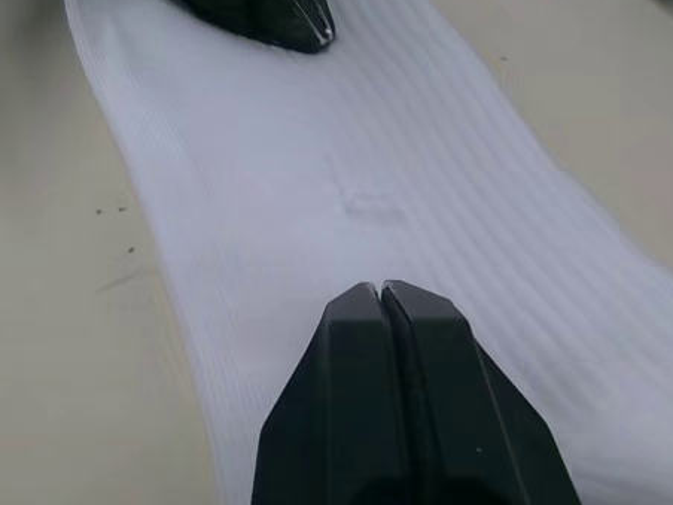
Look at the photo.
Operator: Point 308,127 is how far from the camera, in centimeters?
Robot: About 12.4 cm
